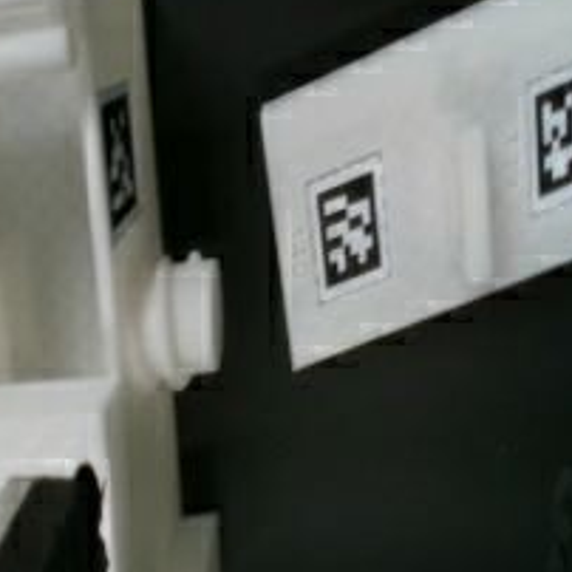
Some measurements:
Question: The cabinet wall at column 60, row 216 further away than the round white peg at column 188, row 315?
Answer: yes

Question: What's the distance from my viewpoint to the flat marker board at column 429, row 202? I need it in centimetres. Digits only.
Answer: 15.3

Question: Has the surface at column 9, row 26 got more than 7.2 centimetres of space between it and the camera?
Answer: yes

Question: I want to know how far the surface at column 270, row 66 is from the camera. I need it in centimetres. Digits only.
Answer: 15.8

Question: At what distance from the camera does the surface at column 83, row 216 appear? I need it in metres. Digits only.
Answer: 0.168

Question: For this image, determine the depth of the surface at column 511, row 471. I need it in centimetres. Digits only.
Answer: 18.5

